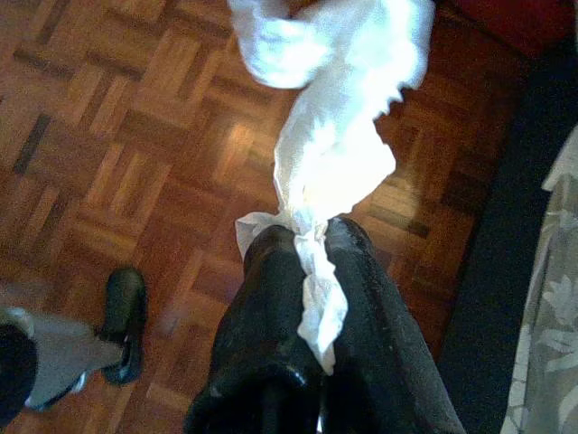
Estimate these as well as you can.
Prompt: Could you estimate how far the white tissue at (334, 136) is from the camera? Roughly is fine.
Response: It's roughly 0.08 metres from the lens.

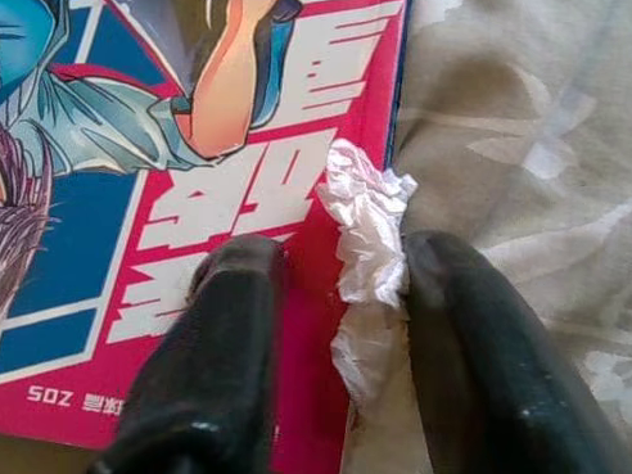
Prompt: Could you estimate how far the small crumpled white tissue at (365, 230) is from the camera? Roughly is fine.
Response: It's roughly 0.10 metres from the lens.

